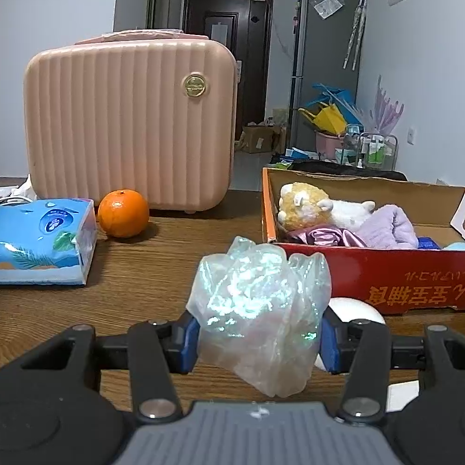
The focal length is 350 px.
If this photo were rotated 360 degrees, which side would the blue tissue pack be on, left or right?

Left

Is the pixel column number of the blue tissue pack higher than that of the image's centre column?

No

